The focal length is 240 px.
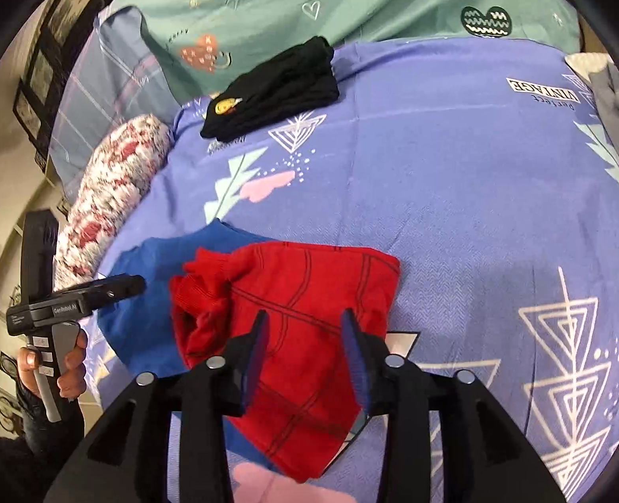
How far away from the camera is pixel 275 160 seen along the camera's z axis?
1.135ft

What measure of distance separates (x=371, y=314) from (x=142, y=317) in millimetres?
249

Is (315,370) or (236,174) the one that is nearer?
(315,370)

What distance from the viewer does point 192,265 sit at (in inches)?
8.88

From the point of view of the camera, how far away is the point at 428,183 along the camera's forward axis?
0.685 ft

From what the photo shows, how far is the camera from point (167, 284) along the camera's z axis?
258 mm

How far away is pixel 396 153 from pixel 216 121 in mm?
319

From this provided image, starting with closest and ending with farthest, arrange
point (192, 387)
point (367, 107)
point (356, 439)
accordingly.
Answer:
point (192, 387), point (356, 439), point (367, 107)

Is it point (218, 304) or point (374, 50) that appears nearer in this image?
point (218, 304)

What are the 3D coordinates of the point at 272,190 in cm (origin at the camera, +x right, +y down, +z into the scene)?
(-4.7, -7.9, 30.6)

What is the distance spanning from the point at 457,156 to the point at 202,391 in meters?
0.281

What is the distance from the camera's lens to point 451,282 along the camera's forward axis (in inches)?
6.01

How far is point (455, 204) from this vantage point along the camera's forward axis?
0.185 metres

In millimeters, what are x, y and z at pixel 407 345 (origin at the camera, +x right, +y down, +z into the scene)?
(64, 61, 142)

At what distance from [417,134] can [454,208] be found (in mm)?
121

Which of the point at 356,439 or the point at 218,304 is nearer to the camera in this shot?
the point at 356,439

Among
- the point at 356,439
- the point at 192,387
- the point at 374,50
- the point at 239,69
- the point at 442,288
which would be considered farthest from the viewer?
the point at 239,69

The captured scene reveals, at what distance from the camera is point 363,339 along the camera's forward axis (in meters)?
0.094

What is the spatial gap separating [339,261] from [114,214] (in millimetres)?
649

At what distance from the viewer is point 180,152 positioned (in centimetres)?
56.6

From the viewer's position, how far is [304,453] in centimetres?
9.8

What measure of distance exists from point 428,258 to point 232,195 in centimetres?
28.6

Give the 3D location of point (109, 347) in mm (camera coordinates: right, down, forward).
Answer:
(-315, 150, 265)
